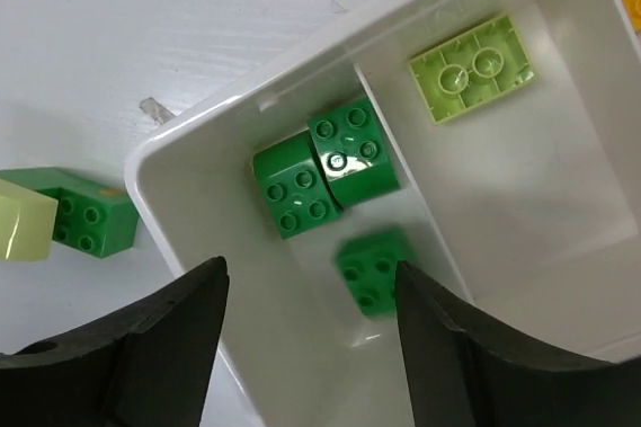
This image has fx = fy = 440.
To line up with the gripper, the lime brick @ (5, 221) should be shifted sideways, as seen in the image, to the right.
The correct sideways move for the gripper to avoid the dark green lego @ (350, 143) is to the left.
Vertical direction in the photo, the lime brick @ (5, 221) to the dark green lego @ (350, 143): up.
